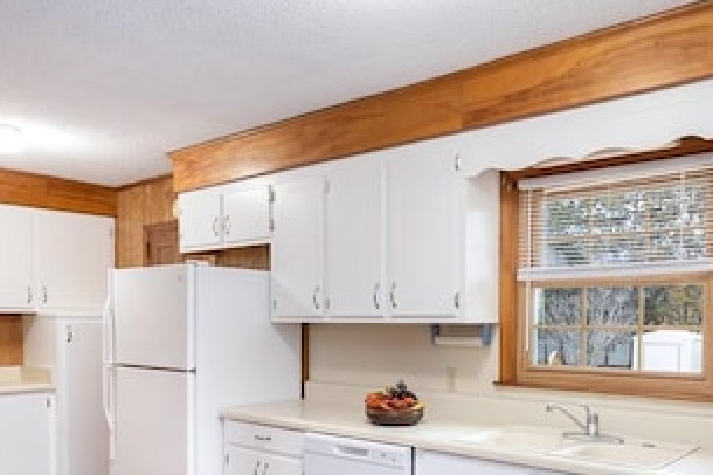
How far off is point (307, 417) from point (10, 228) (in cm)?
300

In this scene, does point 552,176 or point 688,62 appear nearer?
point 688,62

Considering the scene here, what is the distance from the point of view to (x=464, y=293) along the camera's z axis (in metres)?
2.89

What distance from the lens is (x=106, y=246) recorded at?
5.57 m

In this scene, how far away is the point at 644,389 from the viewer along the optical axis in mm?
2498

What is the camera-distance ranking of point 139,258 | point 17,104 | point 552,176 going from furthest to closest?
point 139,258
point 17,104
point 552,176

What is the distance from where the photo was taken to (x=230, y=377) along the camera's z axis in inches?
143

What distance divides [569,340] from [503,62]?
3.97 ft

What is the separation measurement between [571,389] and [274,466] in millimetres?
1491

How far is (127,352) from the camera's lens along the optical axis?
3883mm

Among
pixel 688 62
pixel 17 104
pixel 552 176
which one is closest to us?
pixel 688 62

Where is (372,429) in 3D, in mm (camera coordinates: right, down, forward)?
(78, 841, 2836)

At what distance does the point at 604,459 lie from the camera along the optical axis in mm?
2103

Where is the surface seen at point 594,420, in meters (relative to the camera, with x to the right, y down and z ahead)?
(0.95, 0.72, 2.48)

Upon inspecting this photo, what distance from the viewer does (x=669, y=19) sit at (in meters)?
2.33

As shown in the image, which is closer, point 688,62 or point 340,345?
point 688,62

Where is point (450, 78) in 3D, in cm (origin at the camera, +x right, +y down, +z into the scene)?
(43, -67, 302)

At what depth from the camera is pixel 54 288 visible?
5.25 metres

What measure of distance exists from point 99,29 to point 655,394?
2.51 meters

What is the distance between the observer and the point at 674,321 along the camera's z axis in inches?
99.7

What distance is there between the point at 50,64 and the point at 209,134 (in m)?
1.12

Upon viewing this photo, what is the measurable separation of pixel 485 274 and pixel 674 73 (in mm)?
1122

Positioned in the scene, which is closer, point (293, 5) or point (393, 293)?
point (293, 5)
